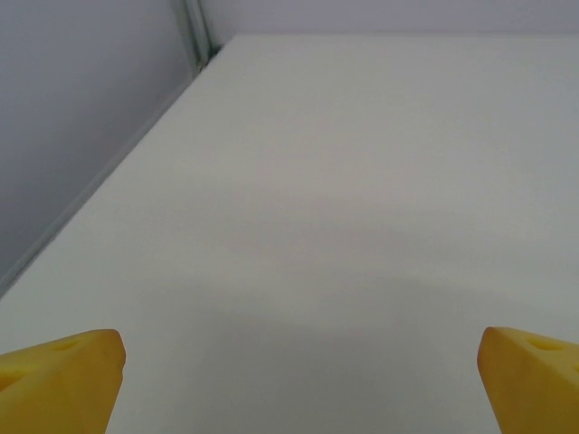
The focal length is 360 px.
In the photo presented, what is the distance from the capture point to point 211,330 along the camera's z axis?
187 mm

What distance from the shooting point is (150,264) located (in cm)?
22.0

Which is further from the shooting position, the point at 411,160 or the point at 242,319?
the point at 411,160

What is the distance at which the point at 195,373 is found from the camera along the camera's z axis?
17.2cm

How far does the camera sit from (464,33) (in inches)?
16.57

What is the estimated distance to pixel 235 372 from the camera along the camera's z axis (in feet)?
0.559

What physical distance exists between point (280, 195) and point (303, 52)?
25.2 cm

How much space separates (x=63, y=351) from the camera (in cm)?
7.9

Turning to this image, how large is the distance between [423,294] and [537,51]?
34.2 centimetres

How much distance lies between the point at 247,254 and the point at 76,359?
144 millimetres

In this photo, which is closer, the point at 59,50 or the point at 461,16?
the point at 59,50

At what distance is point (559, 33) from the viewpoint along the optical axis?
0.397 meters

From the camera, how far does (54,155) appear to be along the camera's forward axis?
0.349 metres

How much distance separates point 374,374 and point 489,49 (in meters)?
0.386

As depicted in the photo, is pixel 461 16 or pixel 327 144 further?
pixel 461 16

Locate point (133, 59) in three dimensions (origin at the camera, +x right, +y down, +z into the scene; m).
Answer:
(-0.188, -0.194, 0.432)

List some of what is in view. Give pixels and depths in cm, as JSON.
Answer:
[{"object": "grey wall", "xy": [82, 100], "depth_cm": 37.2}]

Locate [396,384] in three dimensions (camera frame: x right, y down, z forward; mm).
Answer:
(50, 76, 160)
